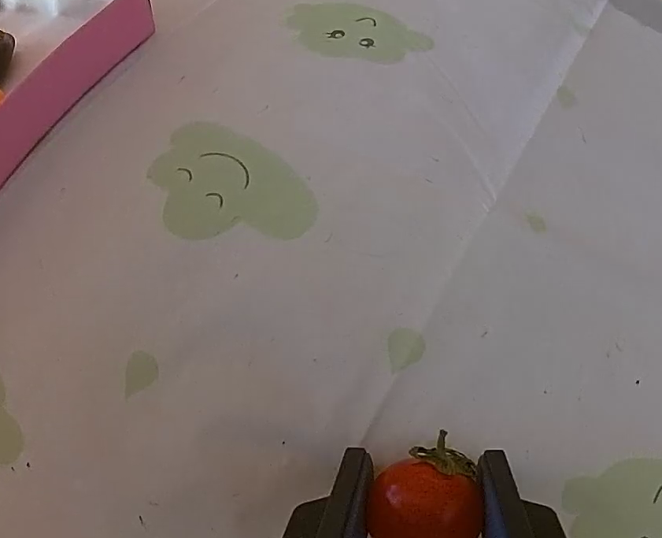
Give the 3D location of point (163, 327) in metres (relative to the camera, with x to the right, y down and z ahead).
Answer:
(-0.051, 0.016, 0.138)

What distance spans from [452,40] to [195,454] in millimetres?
193

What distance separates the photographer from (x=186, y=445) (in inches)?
4.80

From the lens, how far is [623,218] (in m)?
0.153

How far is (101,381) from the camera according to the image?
0.429 feet

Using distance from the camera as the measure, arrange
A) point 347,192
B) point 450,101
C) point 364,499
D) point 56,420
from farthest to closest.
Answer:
point 450,101 → point 347,192 → point 56,420 → point 364,499

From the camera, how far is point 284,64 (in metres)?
0.191

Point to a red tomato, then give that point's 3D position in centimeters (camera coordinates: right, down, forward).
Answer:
(424, 514), at (1.9, 5.4, 9.5)

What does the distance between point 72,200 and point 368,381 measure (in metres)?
0.128

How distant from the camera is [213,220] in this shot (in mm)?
155

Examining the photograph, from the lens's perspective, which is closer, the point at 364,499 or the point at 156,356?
the point at 364,499

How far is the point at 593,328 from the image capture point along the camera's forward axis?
0.133m

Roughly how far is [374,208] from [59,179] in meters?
0.124

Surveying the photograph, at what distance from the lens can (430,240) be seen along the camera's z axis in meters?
0.149

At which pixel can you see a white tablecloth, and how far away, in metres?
(434, 179), 0.160 metres

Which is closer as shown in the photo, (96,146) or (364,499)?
(364,499)

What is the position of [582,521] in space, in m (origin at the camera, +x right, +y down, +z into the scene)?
(0.068, 0.069, 0.106)

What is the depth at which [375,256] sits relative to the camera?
147mm

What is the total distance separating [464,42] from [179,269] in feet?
0.508
